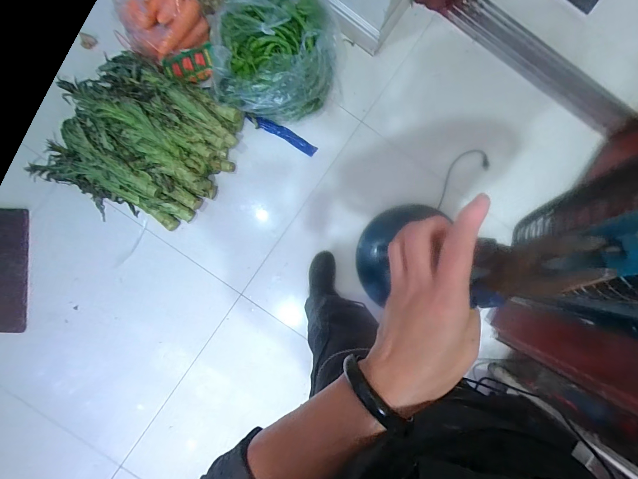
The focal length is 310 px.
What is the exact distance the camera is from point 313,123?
1248mm

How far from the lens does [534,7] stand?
51.10 inches

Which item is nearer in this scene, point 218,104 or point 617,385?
point 617,385

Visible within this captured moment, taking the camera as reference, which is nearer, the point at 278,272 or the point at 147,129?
the point at 147,129

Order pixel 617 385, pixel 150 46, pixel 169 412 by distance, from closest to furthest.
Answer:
1. pixel 617 385
2. pixel 150 46
3. pixel 169 412

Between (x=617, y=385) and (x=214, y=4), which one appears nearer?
(x=617, y=385)

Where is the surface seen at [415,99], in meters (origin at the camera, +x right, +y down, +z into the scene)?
(0.393, -0.573, 1.263)

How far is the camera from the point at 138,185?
3.827 ft

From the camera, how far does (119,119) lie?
3.629 ft

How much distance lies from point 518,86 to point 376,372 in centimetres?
142.4

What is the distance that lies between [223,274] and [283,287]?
26.8 centimetres

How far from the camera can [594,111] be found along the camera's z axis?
3.998 feet

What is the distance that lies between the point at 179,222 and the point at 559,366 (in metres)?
1.391

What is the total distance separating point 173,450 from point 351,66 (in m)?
1.924

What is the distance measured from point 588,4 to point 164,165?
1819 millimetres

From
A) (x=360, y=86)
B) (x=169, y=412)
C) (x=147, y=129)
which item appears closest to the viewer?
(x=147, y=129)

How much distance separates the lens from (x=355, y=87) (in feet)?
4.105

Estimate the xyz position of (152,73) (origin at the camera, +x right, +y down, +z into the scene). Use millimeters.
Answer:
(-576, -576, 1071)

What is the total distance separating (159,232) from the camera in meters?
1.293

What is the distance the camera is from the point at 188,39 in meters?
1.063

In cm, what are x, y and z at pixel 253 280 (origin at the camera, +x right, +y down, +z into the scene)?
(-28.3, 17.8, 132.9)

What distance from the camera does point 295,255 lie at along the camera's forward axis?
1.312m

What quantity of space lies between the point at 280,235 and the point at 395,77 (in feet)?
2.658
